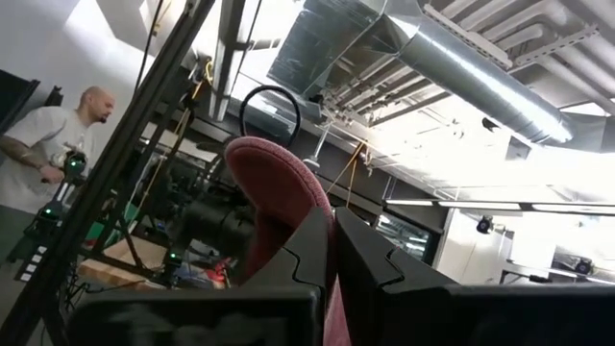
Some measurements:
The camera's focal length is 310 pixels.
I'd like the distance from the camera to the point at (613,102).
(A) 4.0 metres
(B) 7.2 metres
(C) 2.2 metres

C

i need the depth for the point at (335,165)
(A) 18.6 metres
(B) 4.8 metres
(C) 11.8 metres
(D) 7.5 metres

B

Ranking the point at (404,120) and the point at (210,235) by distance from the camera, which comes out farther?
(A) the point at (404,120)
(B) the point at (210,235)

A

